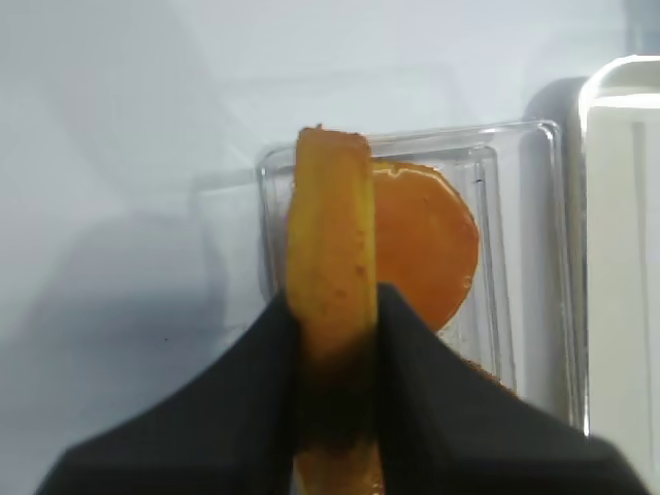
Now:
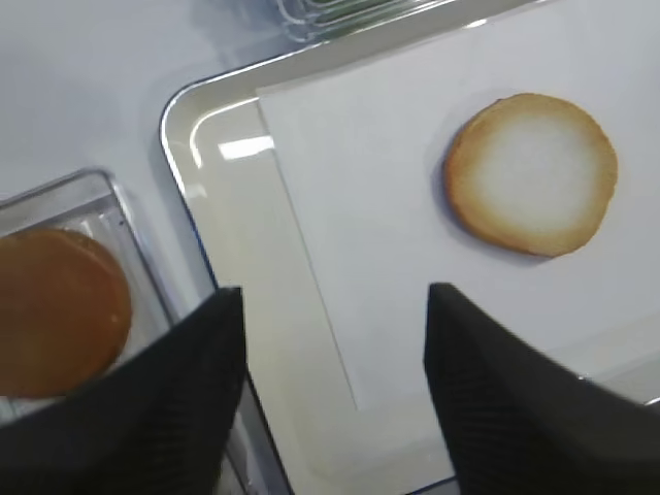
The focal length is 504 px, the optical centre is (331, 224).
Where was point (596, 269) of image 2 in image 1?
out of view
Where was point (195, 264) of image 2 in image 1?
[536, 246]
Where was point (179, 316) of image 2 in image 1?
[505, 295]
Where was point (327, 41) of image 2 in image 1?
out of view
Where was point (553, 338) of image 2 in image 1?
out of view
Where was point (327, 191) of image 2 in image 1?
out of view
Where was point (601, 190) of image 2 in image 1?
out of view
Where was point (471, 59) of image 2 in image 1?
out of view
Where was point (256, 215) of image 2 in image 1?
[614, 211]
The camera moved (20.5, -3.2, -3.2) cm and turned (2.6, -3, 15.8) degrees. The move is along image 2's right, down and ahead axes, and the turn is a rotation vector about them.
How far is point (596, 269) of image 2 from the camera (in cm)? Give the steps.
Same point in image 1: out of view, so can't triangulate
Depth: about 31.1 cm
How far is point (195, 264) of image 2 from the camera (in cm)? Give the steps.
Same point in image 1: (536, 246)
Lens distortion: small
Without the rotation = (536, 246) rotated by (-2.6, 3, -15.8) degrees = (569, 208)
Disparity in x = 569 - 195 = 374 px
Pixels from centre = 569 - 331 = 238 px
Depth = (focal length * move right - pixels from centre * move ahead) / disparity = (504 * 20.5 - 238 * (-3.2)) / 374 = (10332 - (-761.6)) / 374 = 11093.6 / 374 = 29.7 cm
